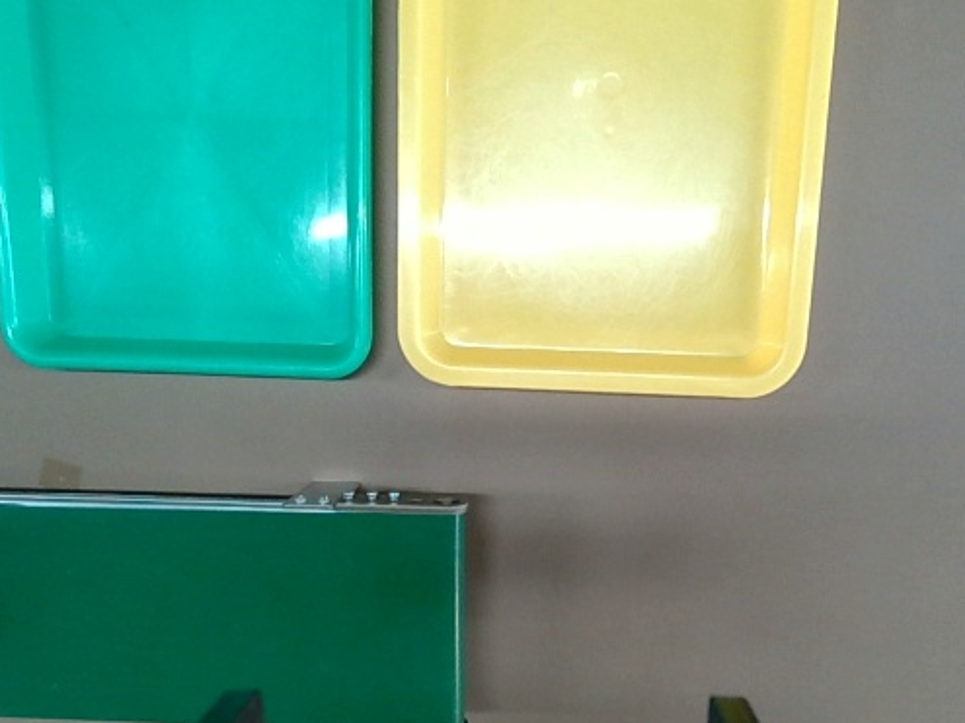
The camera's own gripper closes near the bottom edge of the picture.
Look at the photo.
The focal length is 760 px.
(1) Tell me how much farther the gripper must advance to line up with the yellow tray at (613,125).
1. 0.355m
2. 0.658m
3. 0.191m
Solution: 1
(2) wrist camera vertical offset from the gripper axis to the yellow tray at (613,125)
1. 0.225m up
2. 0.225m down
Solution: 1
(3) Work out how far left or right the yellow tray at (613,125) is from the claw.
1. 0.060m left
2. 0.060m right
Solution: 2
